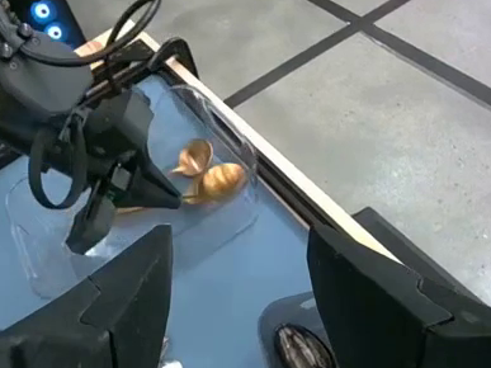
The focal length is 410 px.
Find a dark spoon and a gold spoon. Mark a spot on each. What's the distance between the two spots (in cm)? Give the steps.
Dark spoon: pixel (307, 361), depth ≈ 36.7 cm
Gold spoon: pixel (197, 152), depth ≈ 54.0 cm
Gap in the image plane ≈ 22.1 cm
Depth gap = 54.0 - 36.7 = 17.3 cm
Distance = √(gap in the image plane² + depth gap²) = √(22.1² + 17.3²) = 28.1 cm
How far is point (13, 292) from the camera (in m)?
0.51
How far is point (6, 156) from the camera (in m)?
0.64
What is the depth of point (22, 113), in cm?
30.7
